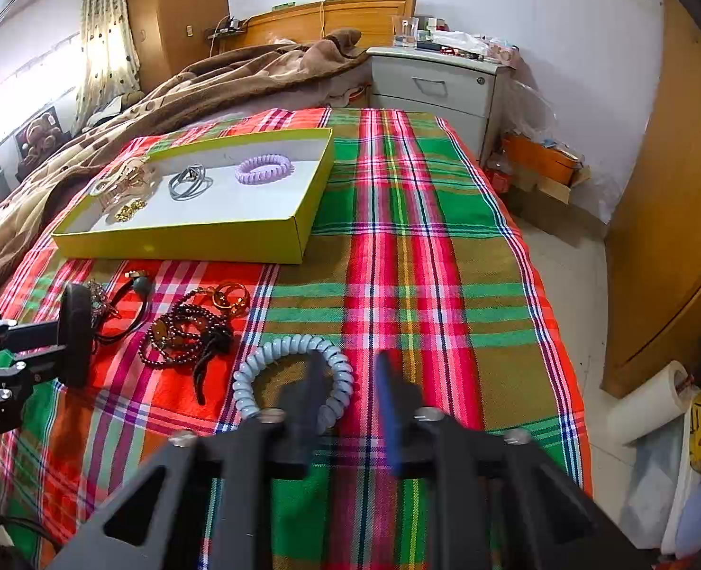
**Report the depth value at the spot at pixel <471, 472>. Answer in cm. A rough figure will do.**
5

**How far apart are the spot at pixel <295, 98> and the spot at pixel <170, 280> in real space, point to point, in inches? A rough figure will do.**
27

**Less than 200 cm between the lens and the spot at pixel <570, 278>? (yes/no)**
Yes

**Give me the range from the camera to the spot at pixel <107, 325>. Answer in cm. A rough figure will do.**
15

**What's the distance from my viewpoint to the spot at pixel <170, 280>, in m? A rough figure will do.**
0.17

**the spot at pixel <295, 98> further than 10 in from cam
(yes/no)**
Yes

